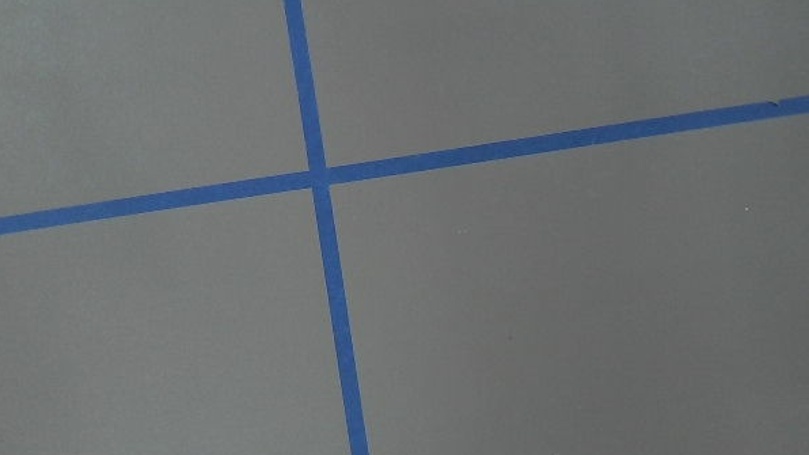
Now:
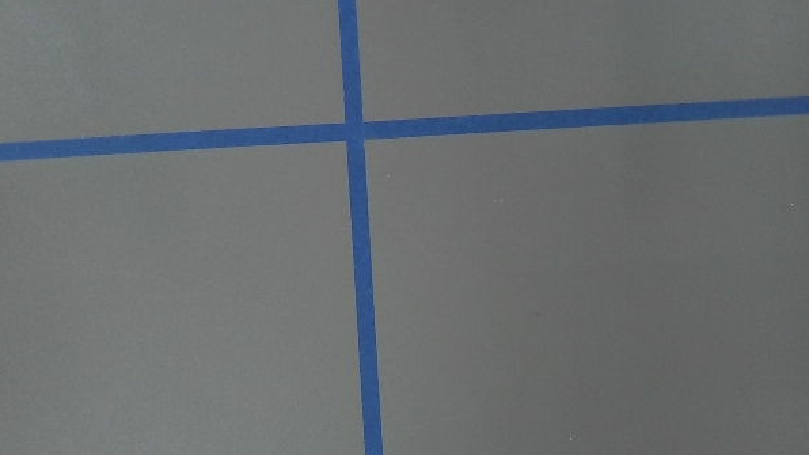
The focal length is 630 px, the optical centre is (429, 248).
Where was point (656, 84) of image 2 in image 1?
[602, 107]
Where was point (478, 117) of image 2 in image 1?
[435, 153]
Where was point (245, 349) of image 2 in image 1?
[231, 397]
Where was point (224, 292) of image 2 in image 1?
[207, 343]
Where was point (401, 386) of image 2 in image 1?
[385, 418]
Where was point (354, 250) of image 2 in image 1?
[328, 291]
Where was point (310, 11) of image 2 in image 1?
[266, 68]
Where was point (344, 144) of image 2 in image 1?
[309, 191]
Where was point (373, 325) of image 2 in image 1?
[353, 362]
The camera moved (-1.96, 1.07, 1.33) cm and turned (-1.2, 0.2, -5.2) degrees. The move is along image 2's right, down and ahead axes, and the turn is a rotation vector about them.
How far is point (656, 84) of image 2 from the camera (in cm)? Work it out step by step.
Same point in image 1: (602, 107)
Lens distortion: small
Without the rotation = (602, 107) rotated by (1.2, -0.2, 5.2) degrees = (613, 110)
Shift in x = 613 - 656 = -43 px
Pixels from centre = 613 - 429 = 184 px
Depth = (focal length × move right - pixels from centre × move ahead) / shift = (630 × (-1.96) - 184 × 1.33) / (-43) = (-1234.8 - 244.72) / (-43) = -1479.52 / (-43) = 34.4 cm
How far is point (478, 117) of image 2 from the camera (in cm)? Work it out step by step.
Same point in image 1: (435, 153)
Lens distortion: small
Without the rotation = (435, 153) rotated by (1.2, -0.2, 5.2) degrees = (442, 140)
Shift in x = 442 - 478 = -36 px
Pixels from centre = 442 - 429 = 13 px
Depth = (focal length × move right - pixels from centre × move ahead) / shift = (630 × (-1.96) - 13 × 1.33) / (-36) = (-1234.8 - 17.29) / (-36) = -1252.09 / (-36) = 34.8 cm
